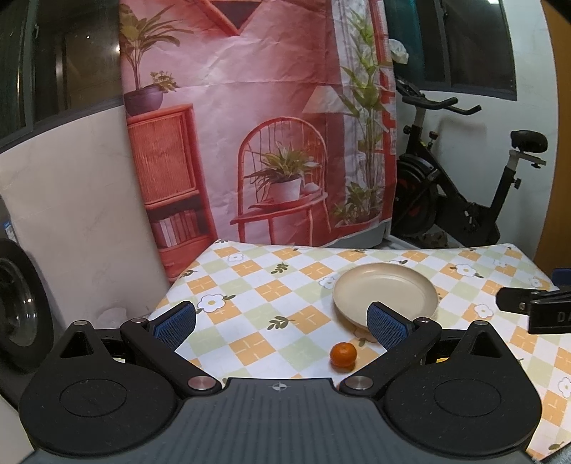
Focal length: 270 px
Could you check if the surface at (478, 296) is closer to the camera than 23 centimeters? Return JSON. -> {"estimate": false}
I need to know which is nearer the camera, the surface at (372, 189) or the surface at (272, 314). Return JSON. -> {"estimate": "surface at (272, 314)"}
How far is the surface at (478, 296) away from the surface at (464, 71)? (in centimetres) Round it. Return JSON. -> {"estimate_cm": 155}
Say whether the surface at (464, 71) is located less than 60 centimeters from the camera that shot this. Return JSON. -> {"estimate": false}
